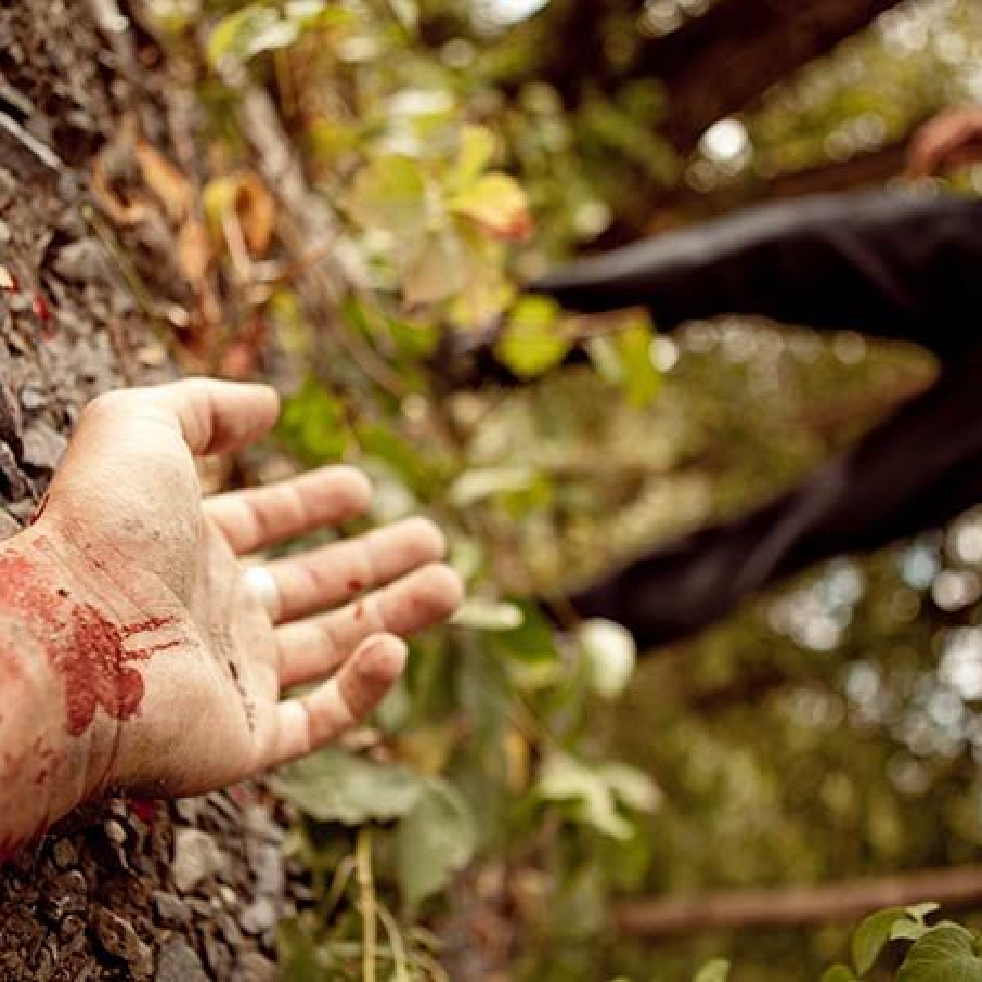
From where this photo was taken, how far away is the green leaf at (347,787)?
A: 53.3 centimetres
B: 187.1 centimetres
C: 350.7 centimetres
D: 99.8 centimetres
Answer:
A
